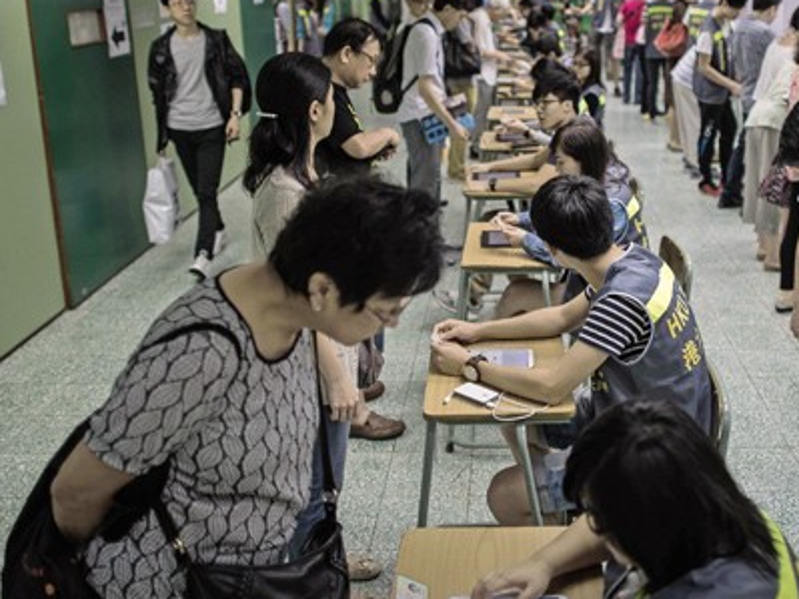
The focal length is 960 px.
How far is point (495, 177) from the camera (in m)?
5.03
